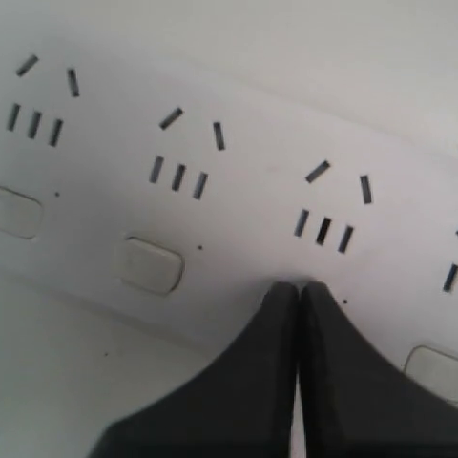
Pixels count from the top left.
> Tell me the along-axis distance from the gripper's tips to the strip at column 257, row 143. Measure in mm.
30 mm
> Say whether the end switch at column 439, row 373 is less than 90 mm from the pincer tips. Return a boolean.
true
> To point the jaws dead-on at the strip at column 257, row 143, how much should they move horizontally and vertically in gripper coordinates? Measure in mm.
11 mm left; 44 mm up
